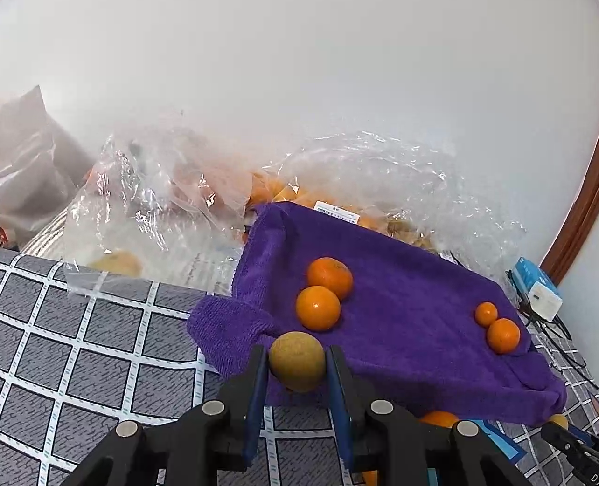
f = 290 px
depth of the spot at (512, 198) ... 47.4 centimetres
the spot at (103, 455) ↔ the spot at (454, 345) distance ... 29.5 centimetres
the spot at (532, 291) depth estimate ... 41.3 centimetres
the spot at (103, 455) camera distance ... 4.4 centimetres
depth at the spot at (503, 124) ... 40.1 centimetres
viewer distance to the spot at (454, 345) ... 24.7 centimetres
